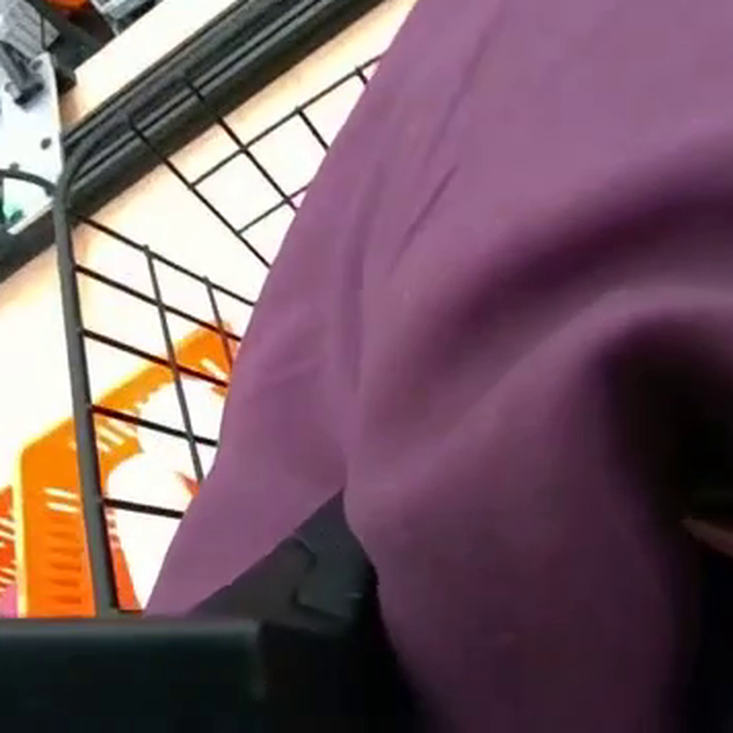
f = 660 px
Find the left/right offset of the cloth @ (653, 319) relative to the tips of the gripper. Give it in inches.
Right: 0.5 inches.
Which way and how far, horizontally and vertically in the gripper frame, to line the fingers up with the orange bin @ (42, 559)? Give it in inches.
Left: 5.9 inches and down: 4.1 inches.
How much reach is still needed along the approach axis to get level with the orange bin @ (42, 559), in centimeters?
11.6 centimeters.
